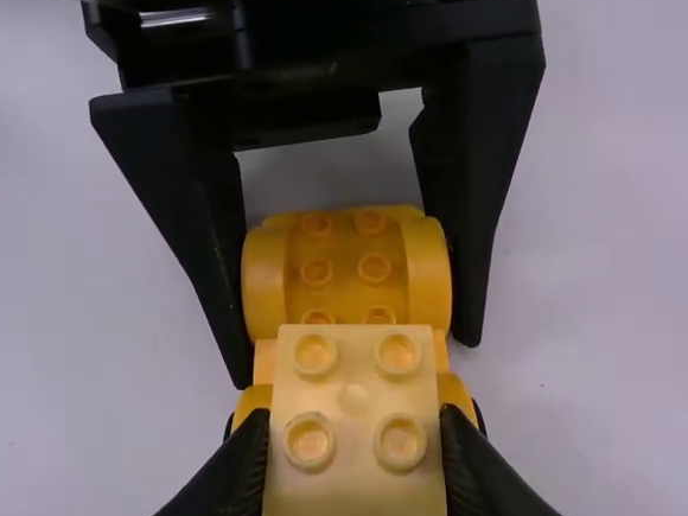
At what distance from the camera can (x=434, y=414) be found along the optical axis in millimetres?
88

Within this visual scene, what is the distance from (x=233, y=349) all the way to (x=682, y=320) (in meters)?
0.140

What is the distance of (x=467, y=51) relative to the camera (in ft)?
0.340

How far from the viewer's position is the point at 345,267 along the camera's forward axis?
0.402 feet

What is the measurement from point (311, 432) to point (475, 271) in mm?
64

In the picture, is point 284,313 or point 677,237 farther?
point 677,237

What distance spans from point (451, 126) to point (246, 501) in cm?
9.3

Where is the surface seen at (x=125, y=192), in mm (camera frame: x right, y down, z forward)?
(-83, -25, 178)

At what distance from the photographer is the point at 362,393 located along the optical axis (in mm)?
90

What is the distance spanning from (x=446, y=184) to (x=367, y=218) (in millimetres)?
23

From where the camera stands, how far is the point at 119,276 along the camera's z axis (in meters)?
0.160

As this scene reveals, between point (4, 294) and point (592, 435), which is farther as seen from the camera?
point (4, 294)

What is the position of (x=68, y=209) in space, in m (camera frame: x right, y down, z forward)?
(-0.103, -0.018, 0.175)

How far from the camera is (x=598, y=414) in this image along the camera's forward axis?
0.133 metres

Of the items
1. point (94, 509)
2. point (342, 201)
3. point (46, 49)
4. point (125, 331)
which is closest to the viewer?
point (94, 509)

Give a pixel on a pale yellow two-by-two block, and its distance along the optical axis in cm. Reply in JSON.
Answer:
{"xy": [352, 382], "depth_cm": 9.2}

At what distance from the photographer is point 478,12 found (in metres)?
0.102

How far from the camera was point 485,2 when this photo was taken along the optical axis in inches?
4.04
